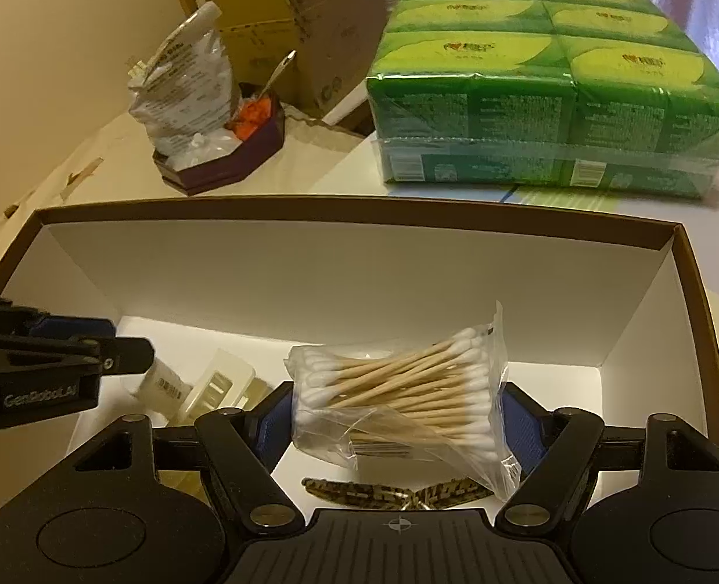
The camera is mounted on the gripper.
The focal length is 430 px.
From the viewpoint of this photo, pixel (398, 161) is 29.7 cm away.
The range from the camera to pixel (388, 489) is 18.0 cm.
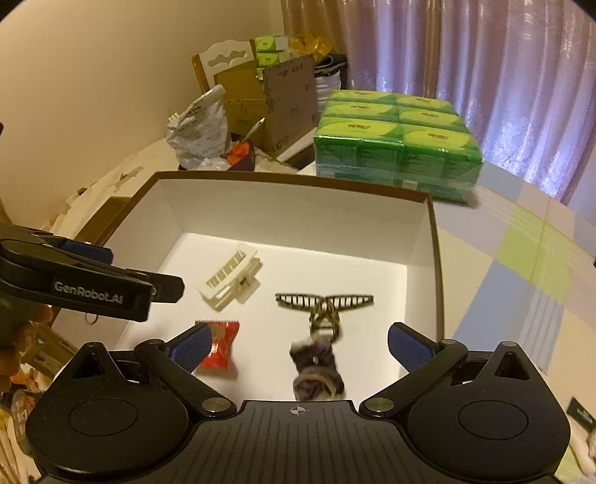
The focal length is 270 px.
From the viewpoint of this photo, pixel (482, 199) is 40.1 cm away.
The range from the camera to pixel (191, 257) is 37.5 cm.
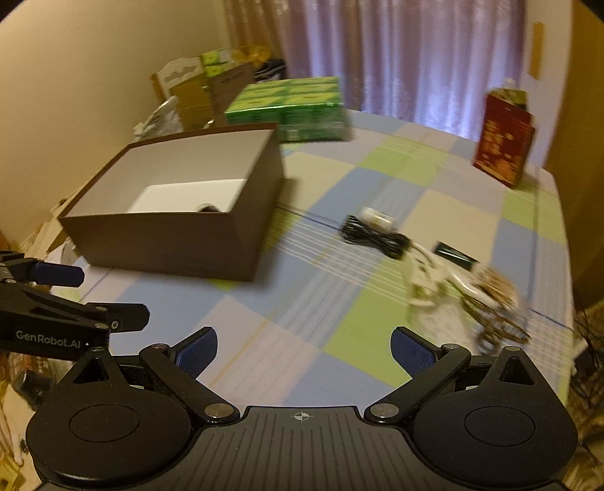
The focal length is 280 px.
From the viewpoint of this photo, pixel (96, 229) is 33.4 cm away.
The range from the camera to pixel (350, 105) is 146.0 cm.
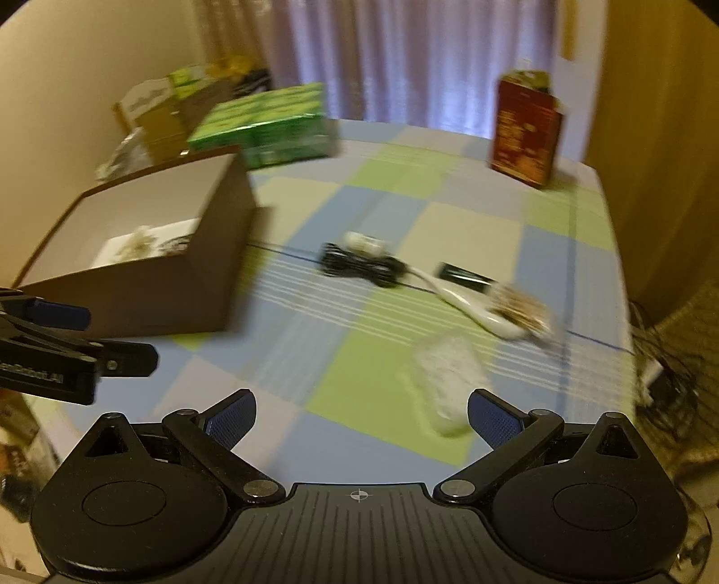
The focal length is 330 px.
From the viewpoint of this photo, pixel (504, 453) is 6.8 cm away.
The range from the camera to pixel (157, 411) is 29.3 cm.
